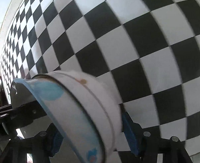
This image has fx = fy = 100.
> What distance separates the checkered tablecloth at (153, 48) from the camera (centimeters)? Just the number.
9.8
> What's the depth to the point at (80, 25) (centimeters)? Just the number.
13.0
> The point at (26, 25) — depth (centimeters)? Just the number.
19.2
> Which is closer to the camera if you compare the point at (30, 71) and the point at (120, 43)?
point at (120, 43)
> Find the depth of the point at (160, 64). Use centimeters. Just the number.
9.9
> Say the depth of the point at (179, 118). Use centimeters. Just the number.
9.7
